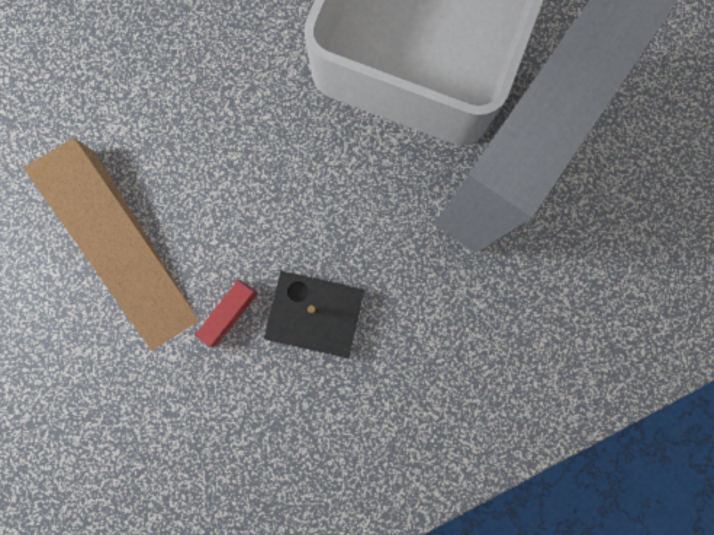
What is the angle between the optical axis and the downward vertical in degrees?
6

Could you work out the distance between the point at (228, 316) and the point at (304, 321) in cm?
5.9

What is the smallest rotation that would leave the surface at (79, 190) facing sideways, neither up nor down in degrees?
80

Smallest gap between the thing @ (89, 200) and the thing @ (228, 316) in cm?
0.9

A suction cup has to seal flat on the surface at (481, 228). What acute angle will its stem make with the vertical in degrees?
90

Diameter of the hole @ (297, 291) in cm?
1.7

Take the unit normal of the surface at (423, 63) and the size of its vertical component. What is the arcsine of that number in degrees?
90

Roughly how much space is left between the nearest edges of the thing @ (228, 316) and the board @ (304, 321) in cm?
1.5

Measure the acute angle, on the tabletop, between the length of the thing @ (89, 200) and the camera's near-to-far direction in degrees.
29

